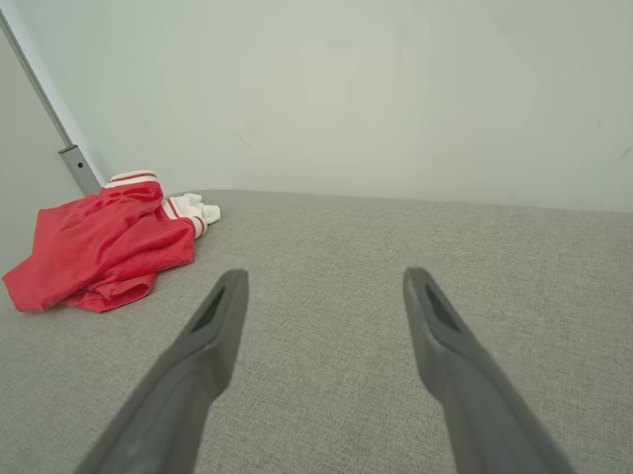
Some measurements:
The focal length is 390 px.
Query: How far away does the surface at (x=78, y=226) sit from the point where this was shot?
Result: 40.8 centimetres
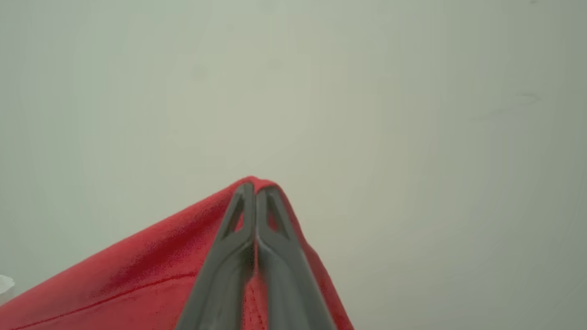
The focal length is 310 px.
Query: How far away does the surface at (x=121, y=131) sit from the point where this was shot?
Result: 51.9 centimetres
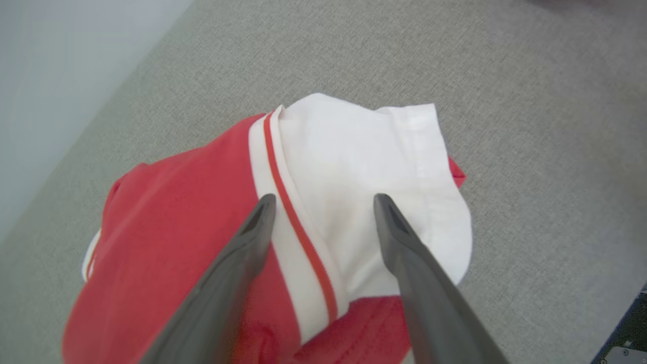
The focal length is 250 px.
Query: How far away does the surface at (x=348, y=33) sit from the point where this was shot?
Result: 19.7 centimetres
